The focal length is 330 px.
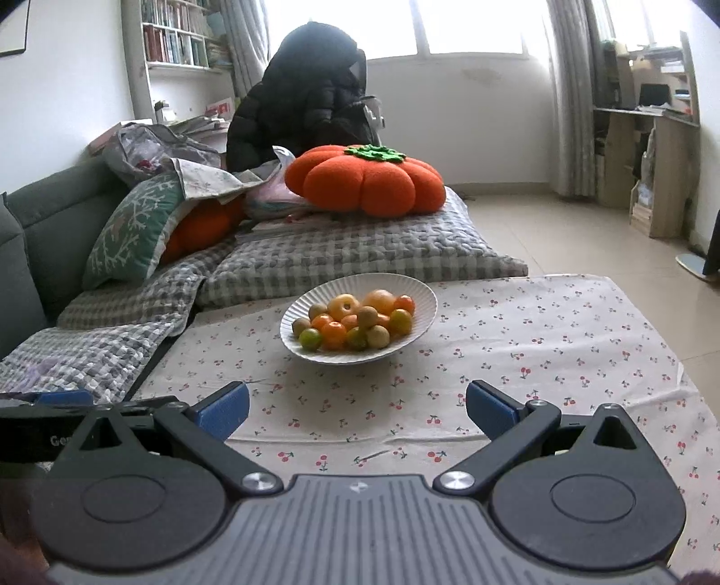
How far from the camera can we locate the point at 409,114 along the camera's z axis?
6.984ft

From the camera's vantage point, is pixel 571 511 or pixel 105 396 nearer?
pixel 571 511

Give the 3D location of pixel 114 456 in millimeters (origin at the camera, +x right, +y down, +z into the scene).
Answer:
(-53, 33, 54)

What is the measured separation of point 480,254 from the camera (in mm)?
550

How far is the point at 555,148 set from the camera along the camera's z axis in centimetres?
191.5

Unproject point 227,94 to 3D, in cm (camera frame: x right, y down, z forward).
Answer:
(-97.7, -158.4, 200.4)

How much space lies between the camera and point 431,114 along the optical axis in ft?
6.87

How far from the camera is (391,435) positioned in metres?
0.32

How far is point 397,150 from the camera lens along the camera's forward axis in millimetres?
2294

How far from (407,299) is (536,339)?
185mm

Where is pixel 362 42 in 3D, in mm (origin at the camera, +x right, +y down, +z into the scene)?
(34, -1946, 1917)

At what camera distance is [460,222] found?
2.125ft

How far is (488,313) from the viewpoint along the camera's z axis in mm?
474

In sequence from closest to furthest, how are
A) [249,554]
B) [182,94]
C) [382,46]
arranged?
[249,554] → [182,94] → [382,46]

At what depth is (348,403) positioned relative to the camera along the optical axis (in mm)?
369

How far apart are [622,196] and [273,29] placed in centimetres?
286.2

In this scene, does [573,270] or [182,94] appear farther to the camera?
[182,94]

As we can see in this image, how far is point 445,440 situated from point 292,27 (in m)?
2.79

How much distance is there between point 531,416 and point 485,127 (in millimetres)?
2543

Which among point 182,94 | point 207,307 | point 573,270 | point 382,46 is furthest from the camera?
point 382,46

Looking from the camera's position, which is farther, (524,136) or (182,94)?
(524,136)

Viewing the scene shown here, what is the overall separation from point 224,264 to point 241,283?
0.07m

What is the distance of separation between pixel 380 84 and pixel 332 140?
4.539 ft
